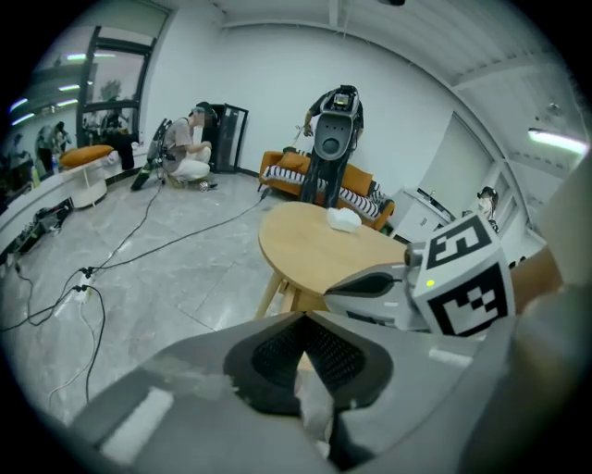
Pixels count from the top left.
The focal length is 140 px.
| the point at (387, 130) camera depth | 148.9 centimetres |
| depth reading for the point at (292, 278) | 28.9 centimetres |
| the point at (209, 213) observed depth | 108.0 centimetres |
| distance from camera to the point at (249, 253) | 89.3 centimetres |
| farther target (the point at (284, 128), the point at (369, 118)) | the point at (284, 128) |
| the point at (339, 271) depth estimate | 35.1 centimetres |
